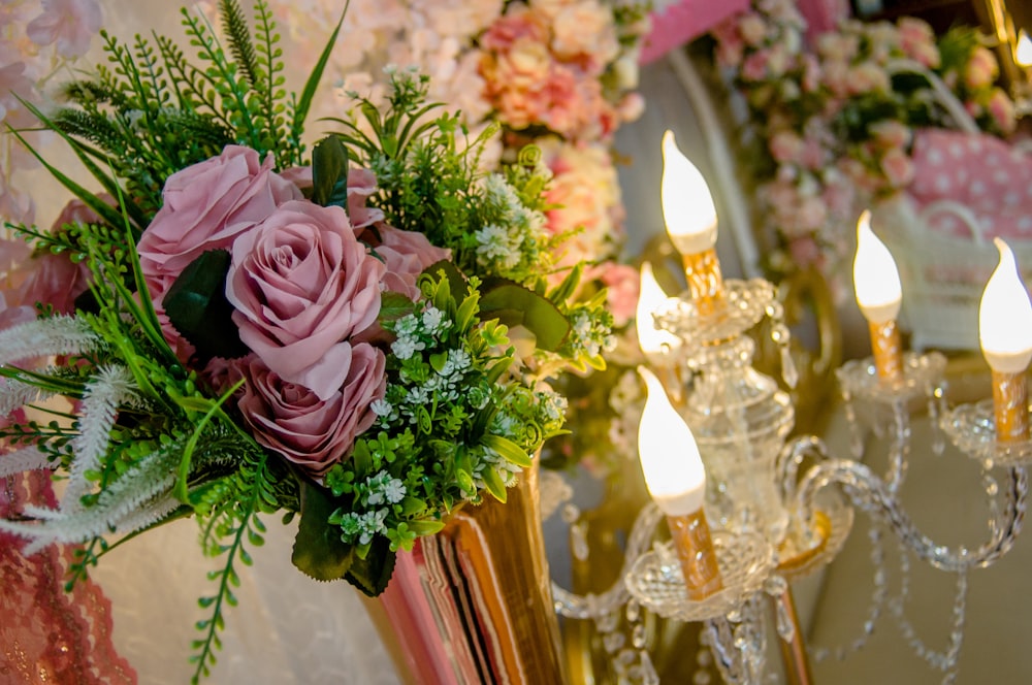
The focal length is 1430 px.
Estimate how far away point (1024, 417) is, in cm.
98.4
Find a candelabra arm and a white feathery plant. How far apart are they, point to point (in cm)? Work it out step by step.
Candelabra arm: pixel (901, 521), depth ~ 105.9 cm
White feathery plant: pixel (96, 427), depth ~ 70.4 cm
Difference across the image ~ 50.2 cm
Depth difference = 105.9 - 70.4 = 35.5 cm
Total distance = sqrt(difference across the image**2 + depth difference**2) = sqrt(50.2**2 + 35.5**2) = 61.5 cm
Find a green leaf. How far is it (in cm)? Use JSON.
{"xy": [205, 307], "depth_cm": 76.9}
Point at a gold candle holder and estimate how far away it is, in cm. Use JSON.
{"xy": [696, 554], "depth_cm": 90.9}
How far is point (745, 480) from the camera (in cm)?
117.8
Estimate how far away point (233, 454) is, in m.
0.789
